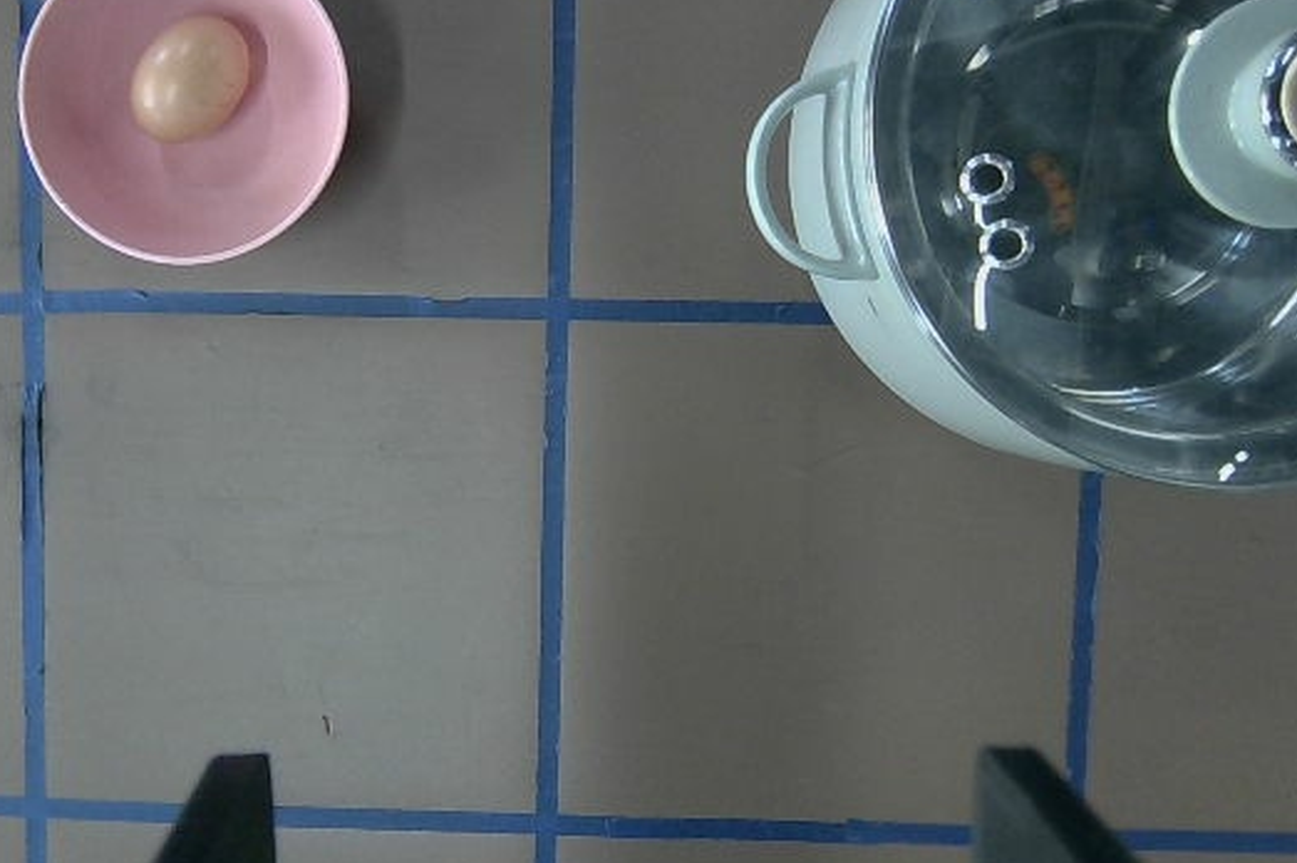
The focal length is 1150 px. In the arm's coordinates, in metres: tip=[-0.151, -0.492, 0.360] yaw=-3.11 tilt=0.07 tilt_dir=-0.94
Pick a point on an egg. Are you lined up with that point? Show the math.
Egg: pixel (192, 75)
Where the gripper would land: (588, 457)
Gap right in the image ≈ -0.170 m
Gap up in the image ≈ 0.168 m
Image right, in the arm's axes = (cos(yaw), sin(yaw)) = (cos(-3.11), sin(-3.11)) = (-1.000, -0.032)
Image up, in the arm's axes = (-sin(yaw), cos(yaw)) = (0.032, -1.000)
Move = gap right × image right + gap up × image up = -0.170 × (-1.000, -0.032) + 0.168 × (0.032, -1.000) = (0.175, -0.163) m
New position = tip + move = (-0.151, -0.492) + (0.175, -0.163) = (0.024, -0.655) m
Length of the move = √(0.175² + (-0.163)²) = 0.239 m
Lined up (within 0.02 m)? 0.239 ≥ 0.02, so no
